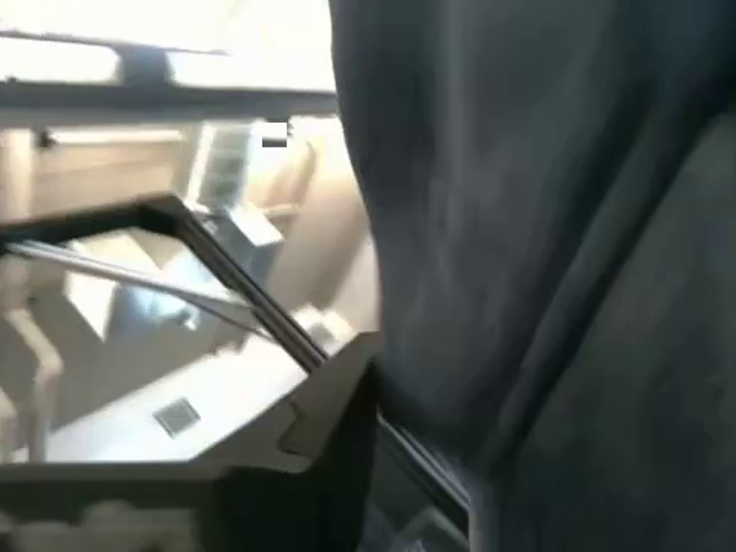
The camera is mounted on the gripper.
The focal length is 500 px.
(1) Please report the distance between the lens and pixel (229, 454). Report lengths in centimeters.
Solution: About 5.8 centimeters from the camera.
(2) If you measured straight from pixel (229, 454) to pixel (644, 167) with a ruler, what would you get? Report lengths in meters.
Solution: Roughly 0.061 meters in a straight line.
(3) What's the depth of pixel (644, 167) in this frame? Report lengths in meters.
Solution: The depth is 0.061 meters.
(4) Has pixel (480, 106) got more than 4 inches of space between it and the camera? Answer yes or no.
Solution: no
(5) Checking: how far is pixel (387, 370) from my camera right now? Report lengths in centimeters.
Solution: Roughly 9.0 centimeters.
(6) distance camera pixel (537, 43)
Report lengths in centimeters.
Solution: The camera is 6.4 centimeters from pixel (537, 43).
